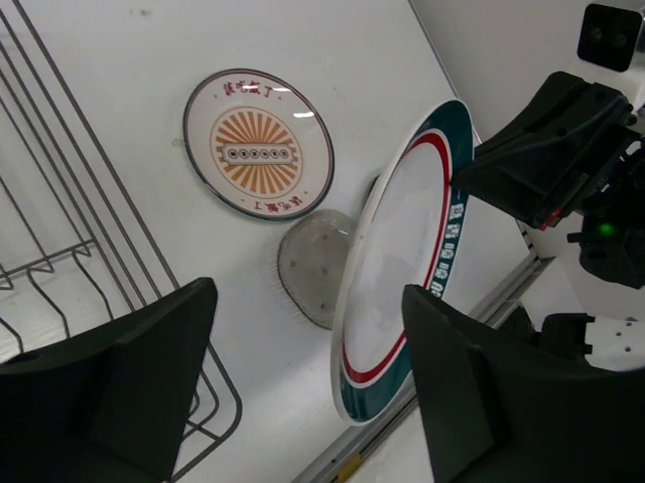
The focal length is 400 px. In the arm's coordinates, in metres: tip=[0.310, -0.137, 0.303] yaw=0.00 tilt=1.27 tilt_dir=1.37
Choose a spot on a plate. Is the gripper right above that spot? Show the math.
Plate: pixel (408, 231)
Going straight down, the gripper lands at: (159, 343)
Error right in the image: about 0.098 m
Error up in the image: about 0.058 m
Image right, in the arm's axes = (cos(yaw), sin(yaw)) = (cos(0.00), sin(0.00)) = (1.000, 0.000)
Image up, in the arm's axes = (-sin(yaw), cos(yaw)) = (0.000, 1.000)
Move = error right * image right + error up * image up = 0.098 * (1.000, 0.000) + 0.058 * (0.000, 1.000) = (0.098, 0.058) m
Goal = tip + move = (0.310, -0.137) + (0.098, 0.058) = (0.408, -0.079) m
Distance to move = sqrt(0.098^2 + 0.058^2) = 0.114 m
Lined up (within 0.02 m)? 0.114 >= 0.02, so no
